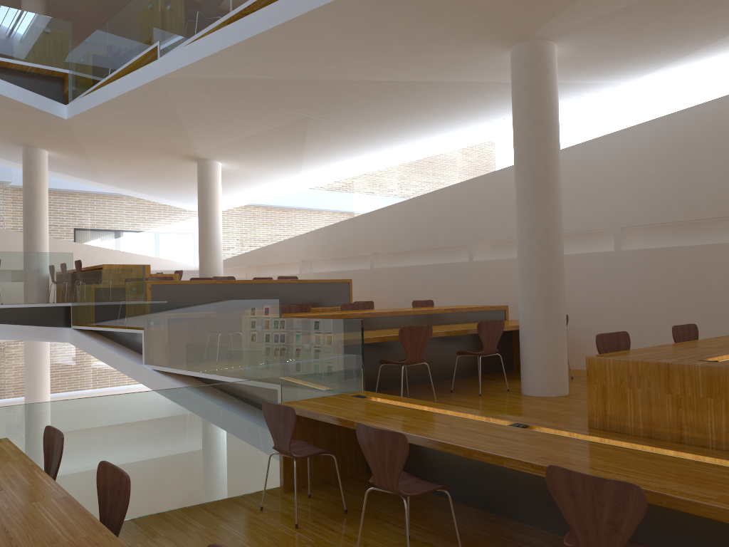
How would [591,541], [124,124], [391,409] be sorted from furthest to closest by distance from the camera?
[124,124] > [391,409] > [591,541]

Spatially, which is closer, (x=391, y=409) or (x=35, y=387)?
(x=391, y=409)

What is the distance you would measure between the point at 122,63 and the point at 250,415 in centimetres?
589

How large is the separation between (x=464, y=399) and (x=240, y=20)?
414cm

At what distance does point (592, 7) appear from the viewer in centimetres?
511

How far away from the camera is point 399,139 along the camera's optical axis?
31.0 feet

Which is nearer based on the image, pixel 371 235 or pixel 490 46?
pixel 490 46

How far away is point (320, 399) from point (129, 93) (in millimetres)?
5496

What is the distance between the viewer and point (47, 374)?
11.8m

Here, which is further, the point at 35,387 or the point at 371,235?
the point at 35,387

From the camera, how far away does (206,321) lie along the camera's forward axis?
663 centimetres

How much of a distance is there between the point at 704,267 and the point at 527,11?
3212 millimetres

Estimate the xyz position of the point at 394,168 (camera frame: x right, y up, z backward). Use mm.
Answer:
(494, 1713, -10300)

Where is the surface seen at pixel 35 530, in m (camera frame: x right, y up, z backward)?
(-1.07, -0.84, -2.07)

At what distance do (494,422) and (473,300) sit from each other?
5.23 metres

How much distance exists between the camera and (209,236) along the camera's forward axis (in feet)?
37.2

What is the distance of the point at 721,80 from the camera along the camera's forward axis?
639 cm

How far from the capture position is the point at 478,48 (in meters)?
6.05

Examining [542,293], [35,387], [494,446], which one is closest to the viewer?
[494,446]

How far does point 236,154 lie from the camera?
10.9 meters

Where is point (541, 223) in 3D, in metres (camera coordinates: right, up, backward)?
(1.61, 0.45, -5.74)

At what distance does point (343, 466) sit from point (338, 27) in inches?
147

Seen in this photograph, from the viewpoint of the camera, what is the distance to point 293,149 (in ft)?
33.6
